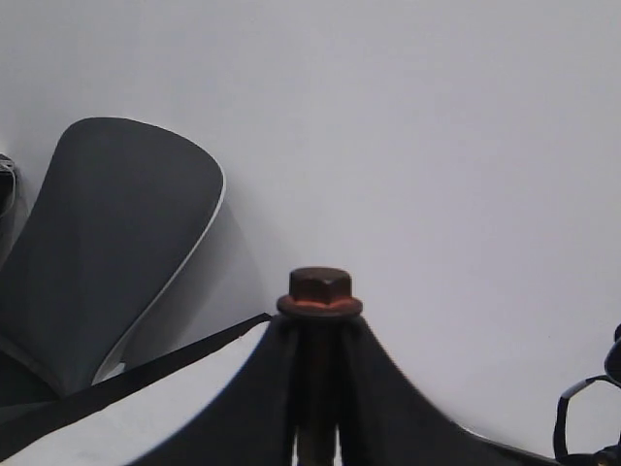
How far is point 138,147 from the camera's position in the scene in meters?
0.908

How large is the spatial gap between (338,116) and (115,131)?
46.7 centimetres

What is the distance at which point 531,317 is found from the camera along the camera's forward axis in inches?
26.80

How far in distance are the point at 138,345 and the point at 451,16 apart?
34.17 inches

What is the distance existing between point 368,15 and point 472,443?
714 millimetres

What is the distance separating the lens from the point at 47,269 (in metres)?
0.924

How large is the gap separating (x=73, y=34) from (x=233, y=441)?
1.112 m

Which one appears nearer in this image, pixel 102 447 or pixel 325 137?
pixel 102 447

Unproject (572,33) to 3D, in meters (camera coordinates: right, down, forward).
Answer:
(0.323, -0.220, 0.597)

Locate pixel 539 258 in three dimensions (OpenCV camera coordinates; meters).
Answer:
(0.313, 0.064, 0.662)

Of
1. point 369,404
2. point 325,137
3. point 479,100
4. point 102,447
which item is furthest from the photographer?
point 325,137

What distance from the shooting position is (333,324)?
4.30 inches

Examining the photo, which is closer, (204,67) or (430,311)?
(430,311)

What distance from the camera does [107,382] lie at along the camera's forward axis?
1.866 ft

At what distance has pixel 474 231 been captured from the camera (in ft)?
2.277

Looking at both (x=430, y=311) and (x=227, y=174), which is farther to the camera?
(x=227, y=174)

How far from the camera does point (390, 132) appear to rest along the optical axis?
72.4cm

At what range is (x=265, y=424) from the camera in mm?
71

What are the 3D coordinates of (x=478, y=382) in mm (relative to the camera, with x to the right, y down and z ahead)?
(253, 258, 729)

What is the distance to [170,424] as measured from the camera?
0.535 m

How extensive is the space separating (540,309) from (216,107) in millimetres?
616

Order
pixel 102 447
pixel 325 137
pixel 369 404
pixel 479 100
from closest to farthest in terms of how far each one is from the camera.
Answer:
1. pixel 369 404
2. pixel 102 447
3. pixel 479 100
4. pixel 325 137

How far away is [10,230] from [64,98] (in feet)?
1.256
